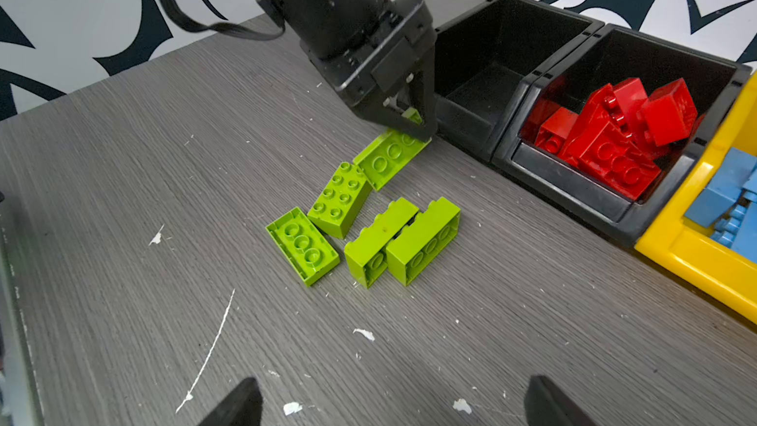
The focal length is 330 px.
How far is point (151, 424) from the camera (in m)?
0.20
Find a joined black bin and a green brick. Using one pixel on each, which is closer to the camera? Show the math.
Joined black bin: at (620, 54), depth ≈ 32.5 cm
Green brick: at (301, 242), depth ≈ 27.1 cm
Comparison: 27.1 < 32.5
Closer: green brick
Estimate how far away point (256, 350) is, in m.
0.23
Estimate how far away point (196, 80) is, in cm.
44.7
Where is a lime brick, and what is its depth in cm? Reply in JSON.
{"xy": [428, 233], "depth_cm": 24.3}
